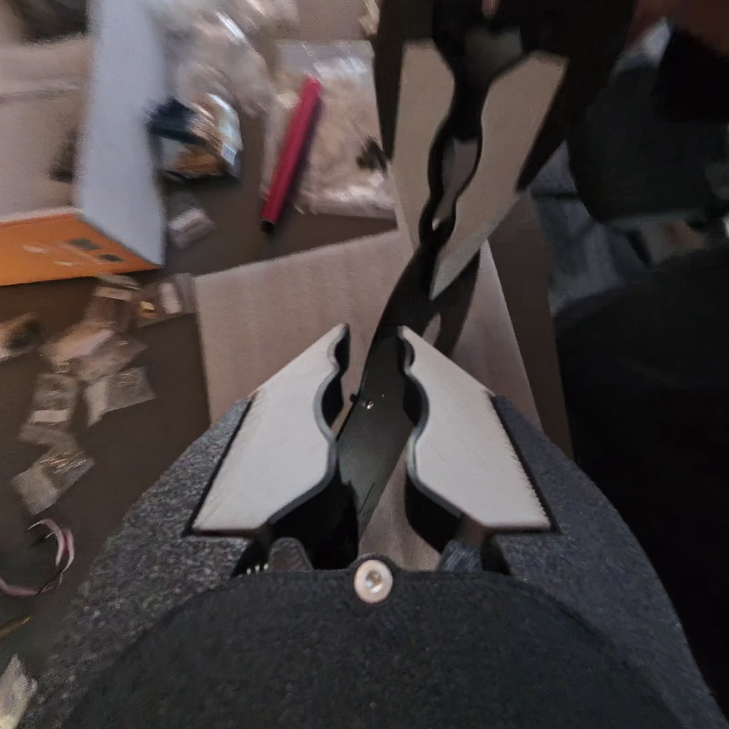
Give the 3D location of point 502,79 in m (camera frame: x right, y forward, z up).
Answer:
(0.052, 0.124, 0.108)

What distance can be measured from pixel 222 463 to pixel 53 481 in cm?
35.4

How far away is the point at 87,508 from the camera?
0.31 metres

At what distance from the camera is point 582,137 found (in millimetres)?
1005

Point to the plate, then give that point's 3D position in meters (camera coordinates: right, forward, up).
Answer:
[376, 417], at (0.008, 0.204, -0.031)

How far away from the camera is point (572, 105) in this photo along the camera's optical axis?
0.12 metres

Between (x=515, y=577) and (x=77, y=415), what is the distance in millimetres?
397

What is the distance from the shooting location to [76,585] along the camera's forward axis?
30.1cm

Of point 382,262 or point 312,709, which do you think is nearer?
point 312,709

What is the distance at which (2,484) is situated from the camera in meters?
0.32

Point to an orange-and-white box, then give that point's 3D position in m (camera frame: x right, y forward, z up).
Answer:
(118,110), at (-0.212, 0.302, 0.221)

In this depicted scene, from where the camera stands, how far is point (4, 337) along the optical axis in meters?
0.34

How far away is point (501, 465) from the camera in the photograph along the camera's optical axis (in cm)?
7.4

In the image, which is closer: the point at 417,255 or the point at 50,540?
the point at 417,255

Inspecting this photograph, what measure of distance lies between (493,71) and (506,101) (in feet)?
0.07

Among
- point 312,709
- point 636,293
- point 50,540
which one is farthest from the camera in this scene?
point 50,540

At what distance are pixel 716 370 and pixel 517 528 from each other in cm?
24.4

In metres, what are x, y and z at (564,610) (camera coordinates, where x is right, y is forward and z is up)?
(0.029, 0.048, -0.035)

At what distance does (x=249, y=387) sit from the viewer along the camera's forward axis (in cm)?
31.3
